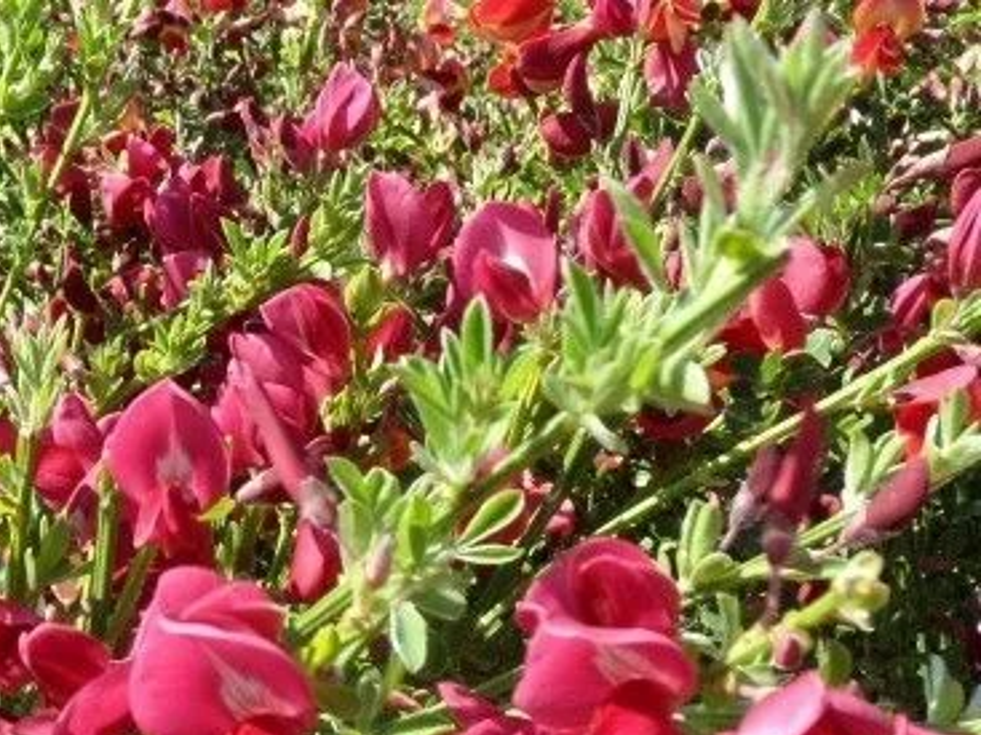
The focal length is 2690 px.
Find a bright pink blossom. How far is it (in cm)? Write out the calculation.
Pixel: (506, 260)
Endpoints: (482, 207), (535, 316)
Size in pixels = √((535 − 482)² + (316 − 207)²) = 121 px
Physical size ≈ 1.5 cm
Depth = focal length × physical size ÷ size in pixels = 2690 × 1.5 ÷ 121 = 33.3 cm
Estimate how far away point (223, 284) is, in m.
0.435
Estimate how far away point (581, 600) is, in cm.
26.1
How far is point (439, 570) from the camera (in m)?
0.256
